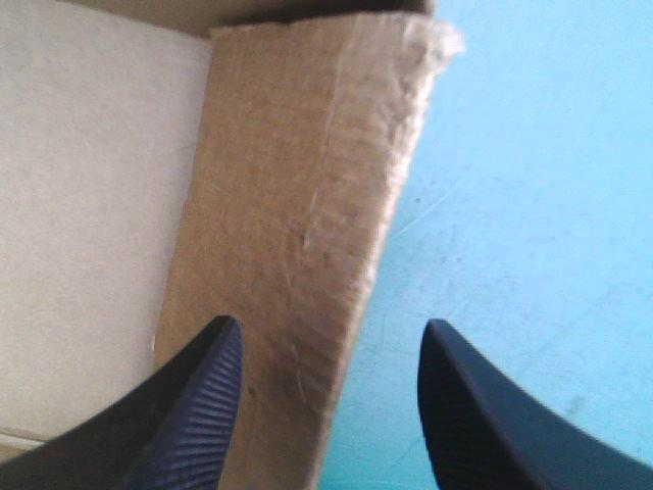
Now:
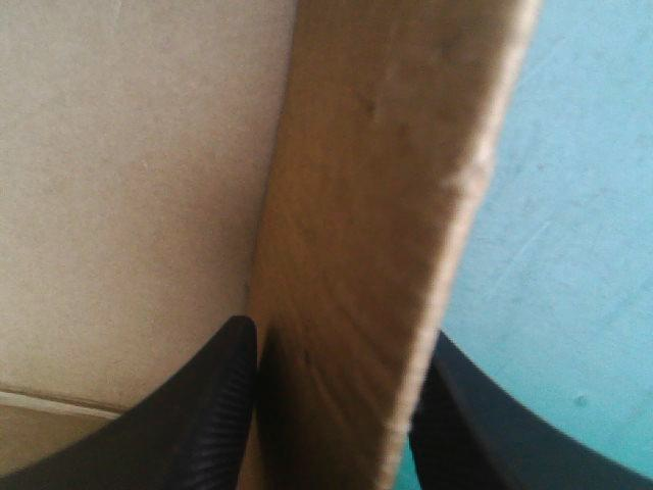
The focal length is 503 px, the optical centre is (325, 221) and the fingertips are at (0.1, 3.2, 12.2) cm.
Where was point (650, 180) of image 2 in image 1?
[541, 269]
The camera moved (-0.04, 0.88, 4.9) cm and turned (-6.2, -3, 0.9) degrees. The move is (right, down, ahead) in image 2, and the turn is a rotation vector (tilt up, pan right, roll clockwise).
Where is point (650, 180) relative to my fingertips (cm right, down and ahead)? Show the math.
Match in image 1: (541, 269)
Lens distortion: small
Corrected for the turn = (541, 269) rotated by (6.2, 3, -0.9) degrees = (572, 211)
Parallax in x = 572 − 650 = -78 px
Pixels from centre = 572 − 325 = 247 px
Depth = (focal length × move right − pixels from centre × move ahead) ÷ parallax = (503 × (-0.04) − 247 × 4.9) ÷ (-78) = (-20.12 − 1210.3) ÷ (-78) = -1230.42 ÷ (-78) = 15.8 cm
Right of the camera = (x − centre x) × depth ÷ focal length = (650 − 325) × 15.8 ÷ 503 = 10.2 cm
Down from the camera = (y − centre y) × depth ÷ focal length = (180 − 221) × 15.8 ÷ 503 = -1.3 cm
From the fingertips = (right, down, depth) − fingertips = (10.2, -1.3, 15.8) − (0.1, 3.2, 12.2) = (10.1, -4.5, 3.6) cm
Between the fingers? no
